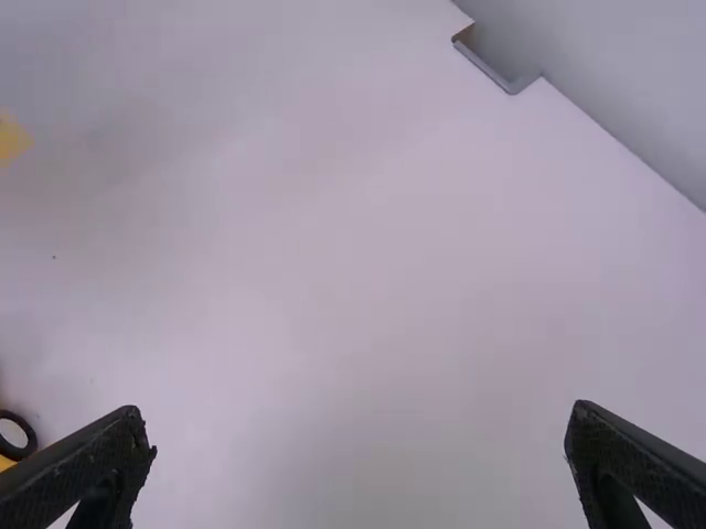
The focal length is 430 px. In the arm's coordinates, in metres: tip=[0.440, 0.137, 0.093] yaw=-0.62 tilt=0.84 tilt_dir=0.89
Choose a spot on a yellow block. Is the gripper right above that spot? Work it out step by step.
Yellow block: pixel (15, 140)
Spot straight below the gripper: (340, 437)
Offset right in the image ≈ -0.202 m
Offset up in the image ≈ 0.171 m
Image right, in the arm's axes = (cos(yaw), sin(yaw)) = (cos(-0.62), sin(-0.62)) = (0.814, -0.581)
Image up, in the arm's axes = (-sin(yaw), cos(yaw)) = (0.581, 0.814)
Move = offset right × image right + offset up × image up = -0.202 × (0.814, -0.581) + 0.171 × (0.581, 0.814) = (-0.065, 0.257) m
New position = tip + move = (0.440, 0.137) + (-0.065, 0.257) = (0.375, 0.394) m
Distance to move = √((-0.065)² + 0.257²) = 0.265 m
Lined up (within 0.02 m)? 0.265 ≥ 0.02, so no
